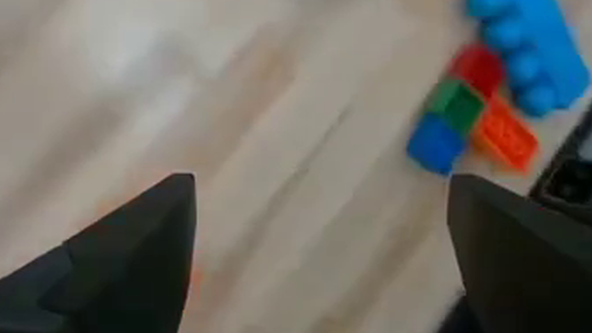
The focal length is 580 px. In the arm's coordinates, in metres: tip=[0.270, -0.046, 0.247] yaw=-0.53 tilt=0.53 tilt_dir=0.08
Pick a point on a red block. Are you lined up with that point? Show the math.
Red block: pixel (477, 64)
Where the gripper would land: (104, 107)
Error right in the image: about 0.269 m
Error up in the image: about 0.026 m
Image right, in the arm's axes = (cos(yaw), sin(yaw)) = (cos(-0.53), sin(-0.53)) = (0.863, -0.506)
Image up, in the arm's axes = (-sin(yaw), cos(yaw)) = (0.506, 0.863)
Move = error right * image right + error up * image up = 0.269 * (0.863, -0.506) + 0.026 * (0.506, 0.863) = (0.245, -0.114) m
New position = tip + move = (0.270, -0.046) + (0.245, -0.114) = (0.515, -0.160) m
Distance to move = sqrt(0.245^2 + (-0.114)^2) = 0.270 m
Lined up (within 0.02 m)? 0.270 >= 0.02, so no
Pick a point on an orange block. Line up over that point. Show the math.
Orange block: pixel (506, 140)
Where the gripper would land: (104, 107)
Error right in the image: about 0.298 m
Error up in the image: about -0.033 m
Image right, in the arm's axes = (cos(yaw), sin(yaw)) = (cos(-0.53), sin(-0.53)) = (0.863, -0.506)
Image up, in the arm's axes = (-sin(yaw), cos(yaw)) = (0.506, 0.863)
Move = error right * image right + error up * image up = 0.298 * (0.863, -0.506) + (-0.033) * (0.506, 0.863) = (0.240, -0.179) m
New position = tip + move = (0.270, -0.046) + (0.240, -0.179) = (0.510, -0.225) m
Distance to move = sqrt(0.240^2 + (-0.179)^2) = 0.299 m
Lined up to begin with (within 0.02 m)? 0.299 >= 0.02, so no
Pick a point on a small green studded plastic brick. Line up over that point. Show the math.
Small green studded plastic brick: pixel (467, 105)
Where the gripper would land: (104, 107)
Error right in the image: about 0.256 m
Error up in the image: about -0.004 m
Image right, in the arm's axes = (cos(yaw), sin(yaw)) = (cos(-0.53), sin(-0.53)) = (0.863, -0.506)
Image up, in the arm's axes = (-sin(yaw), cos(yaw)) = (0.506, 0.863)
Move = error right * image right + error up * image up = 0.256 * (0.863, -0.506) + (-0.004) * (0.506, 0.863) = (0.219, -0.133) m
New position = tip + move = (0.270, -0.046) + (0.219, -0.133) = (0.489, -0.179) m
Distance to move = sqrt(0.219^2 + (-0.133)^2) = 0.256 m
Lined up to begin with (within 0.02 m)? 0.256 >= 0.02, so no
